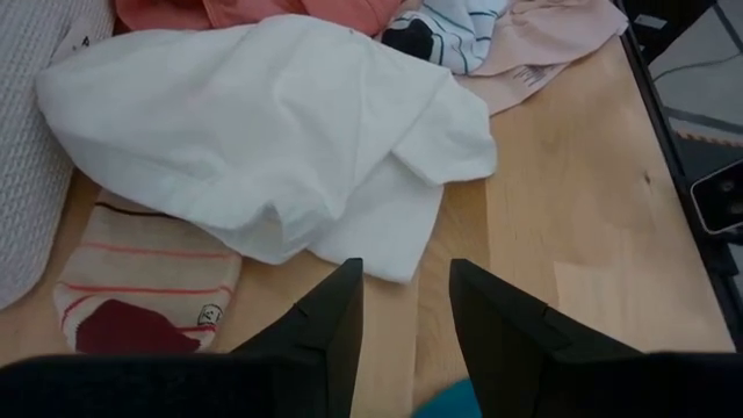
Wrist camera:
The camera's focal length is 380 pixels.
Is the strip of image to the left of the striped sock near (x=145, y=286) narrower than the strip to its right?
Yes.

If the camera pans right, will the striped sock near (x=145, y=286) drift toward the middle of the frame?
No.

